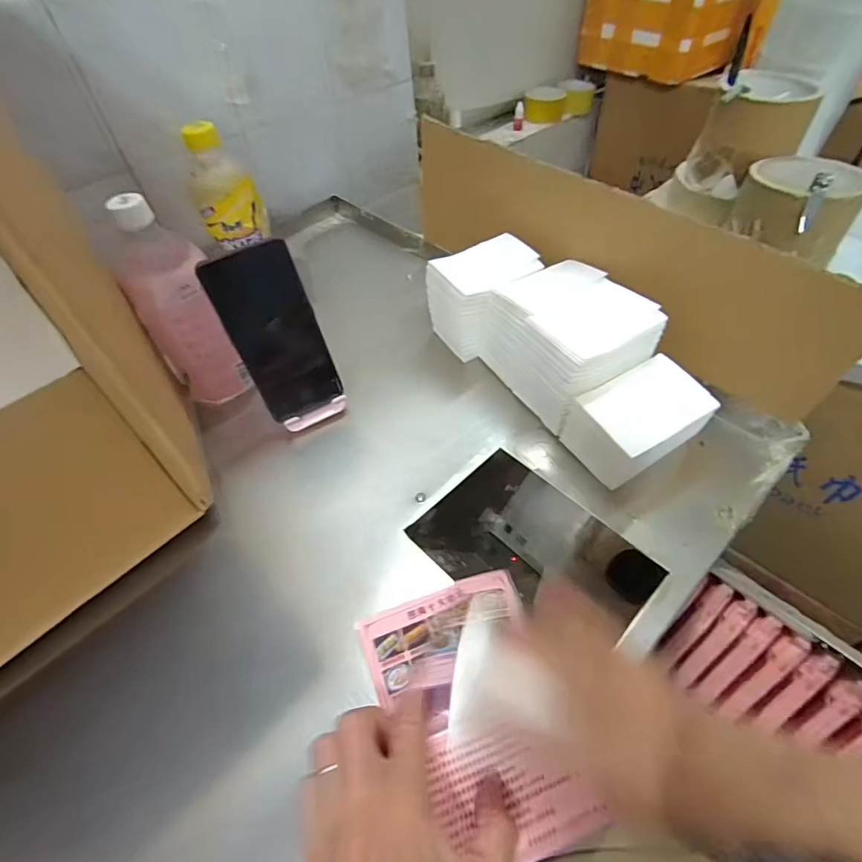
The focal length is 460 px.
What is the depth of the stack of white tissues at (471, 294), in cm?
50.8
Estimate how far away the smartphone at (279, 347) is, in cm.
42.2
